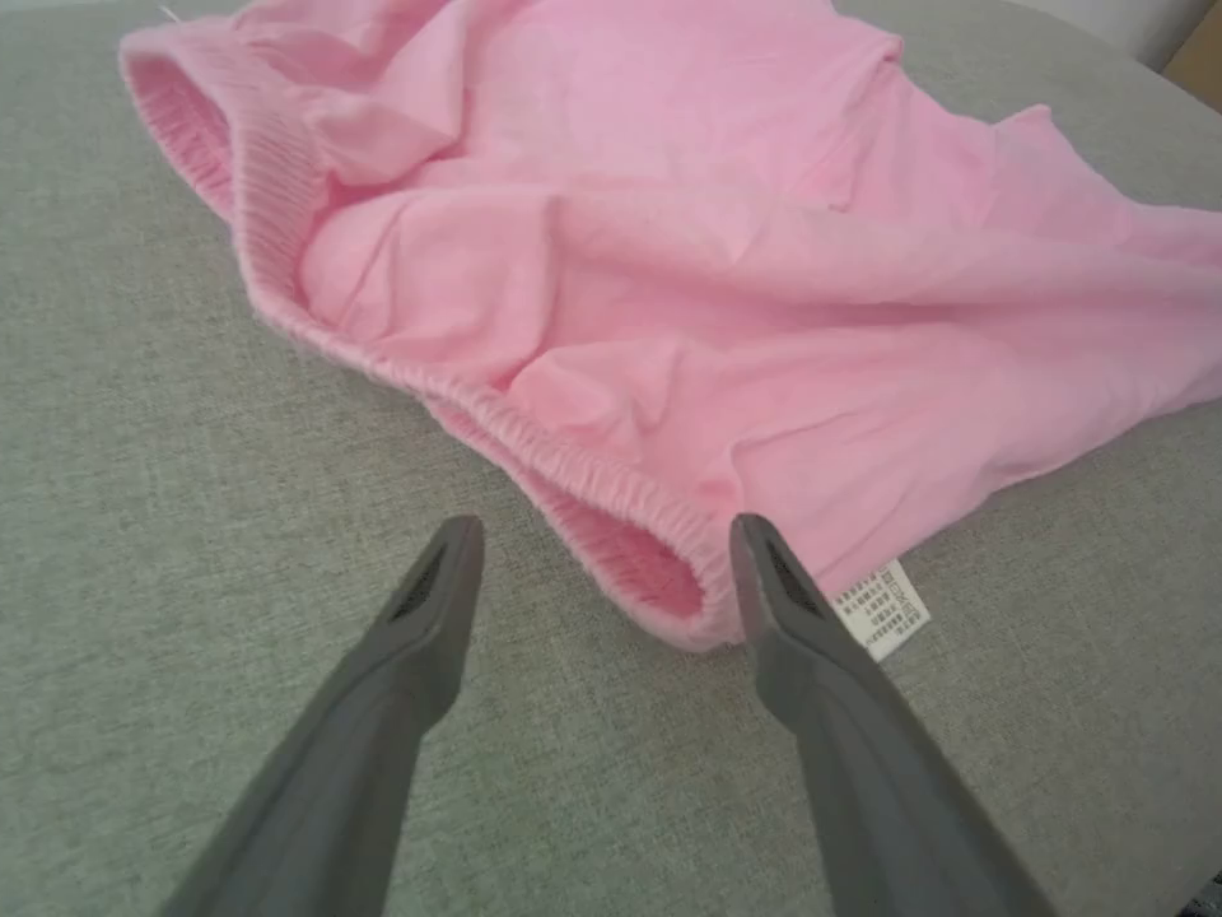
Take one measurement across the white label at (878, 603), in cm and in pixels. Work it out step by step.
True span ~ 1.8 cm
Endpoints: (863, 581), (904, 642)
Span in pixels = sqrt((904 - 863)**2 + (642 - 581)**2) = 73 px
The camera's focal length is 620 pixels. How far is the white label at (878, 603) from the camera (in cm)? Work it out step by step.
Distance from the camera = focal length * true span / span in pixels = 620 * 1.8 / 73 = 15.3 cm
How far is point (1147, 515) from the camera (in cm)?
18.6
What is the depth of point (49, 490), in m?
0.130
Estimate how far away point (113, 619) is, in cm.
12.1
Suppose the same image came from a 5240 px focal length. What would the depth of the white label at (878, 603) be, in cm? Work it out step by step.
Distance from the camera = focal length * true span / span in pixels = 5240 * 1.8 / 73 = 129.2 cm
